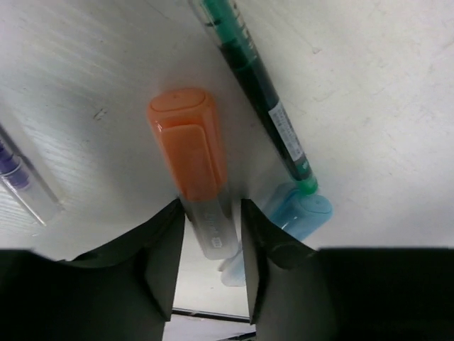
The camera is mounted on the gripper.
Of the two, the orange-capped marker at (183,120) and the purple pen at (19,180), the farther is the purple pen.
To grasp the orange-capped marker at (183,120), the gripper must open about 22 mm.
